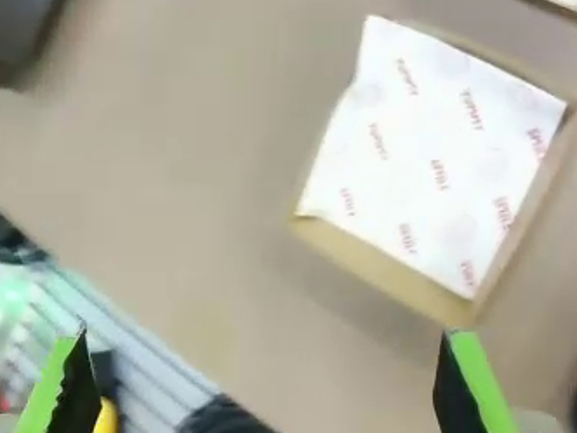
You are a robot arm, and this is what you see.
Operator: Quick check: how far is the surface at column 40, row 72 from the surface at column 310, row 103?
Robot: ~10.2 inches
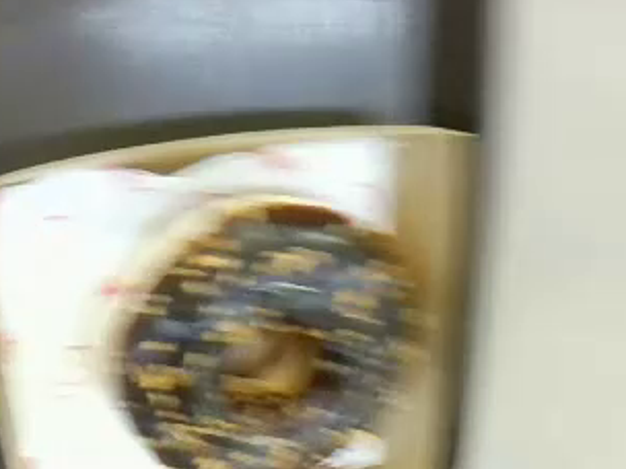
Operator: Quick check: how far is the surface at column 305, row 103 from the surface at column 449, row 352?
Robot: ~3.6 inches
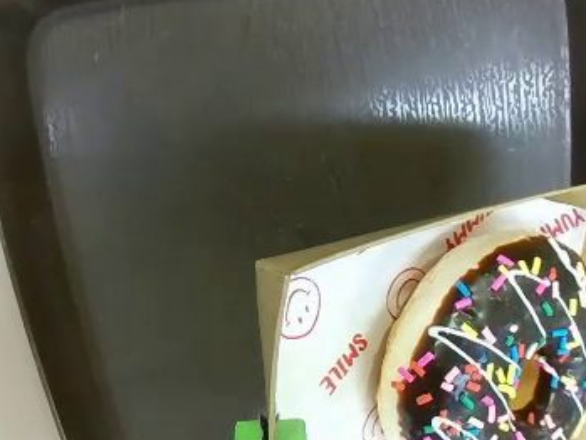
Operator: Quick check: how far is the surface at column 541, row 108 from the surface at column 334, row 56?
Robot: ~3.9 inches
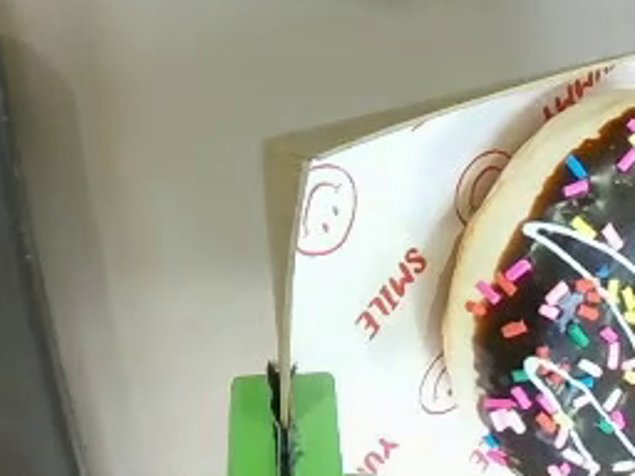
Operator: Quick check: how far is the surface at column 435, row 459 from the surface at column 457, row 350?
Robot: ~1.0 inches
